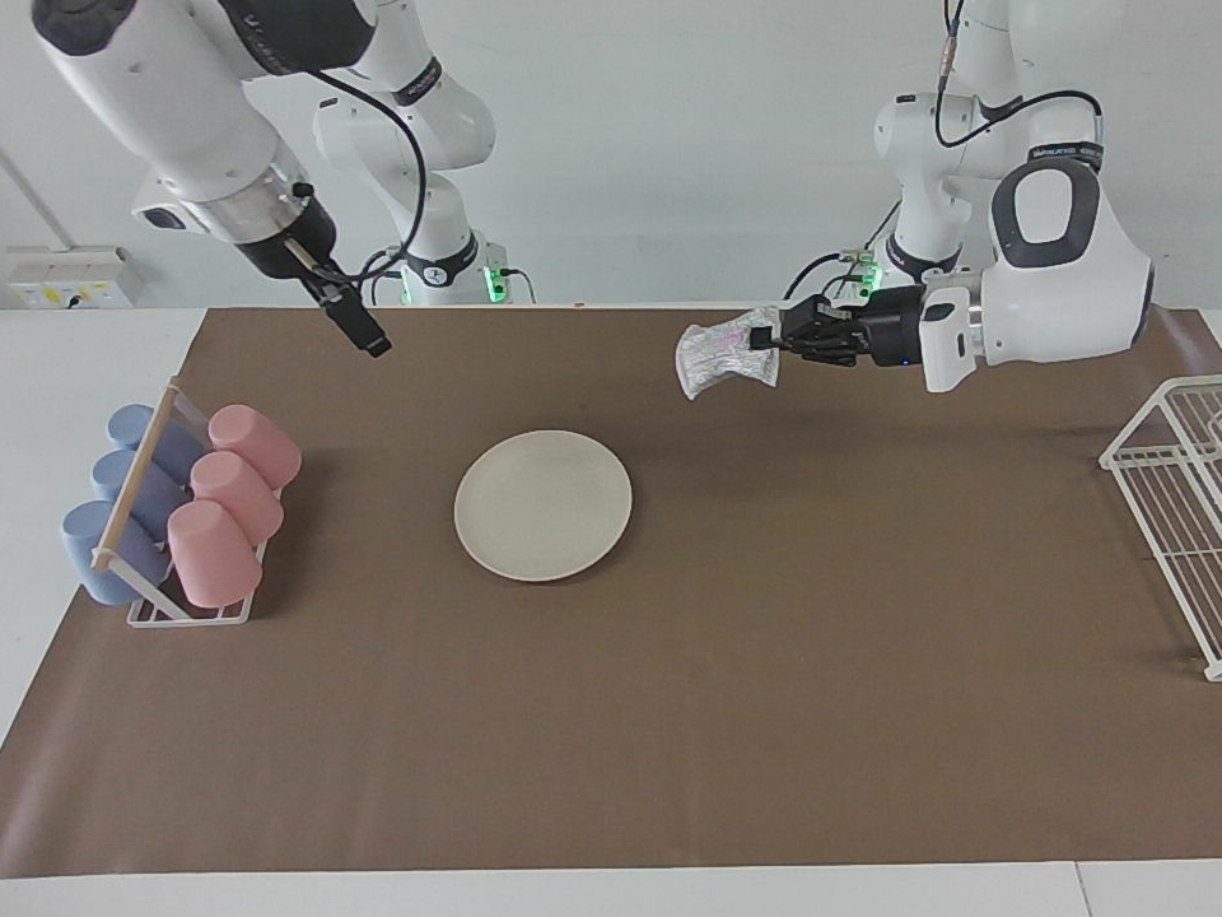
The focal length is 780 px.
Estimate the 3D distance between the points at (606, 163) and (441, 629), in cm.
119.0
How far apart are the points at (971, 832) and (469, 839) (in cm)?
51.5
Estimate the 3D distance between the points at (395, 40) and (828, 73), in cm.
92.5
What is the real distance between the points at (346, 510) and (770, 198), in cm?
123.4
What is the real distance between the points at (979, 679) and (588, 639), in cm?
45.6
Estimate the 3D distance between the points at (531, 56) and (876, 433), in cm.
104.0
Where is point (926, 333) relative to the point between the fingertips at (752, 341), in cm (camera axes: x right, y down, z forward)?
12.9, 1.7, -16.6
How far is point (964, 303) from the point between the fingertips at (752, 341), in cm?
22.4
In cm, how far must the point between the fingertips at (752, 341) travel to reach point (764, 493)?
29.0
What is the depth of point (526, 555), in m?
0.978
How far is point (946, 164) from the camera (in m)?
1.146
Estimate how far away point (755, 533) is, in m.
1.012
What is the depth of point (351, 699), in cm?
87.8
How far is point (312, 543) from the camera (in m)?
0.989
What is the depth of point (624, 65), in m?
1.555
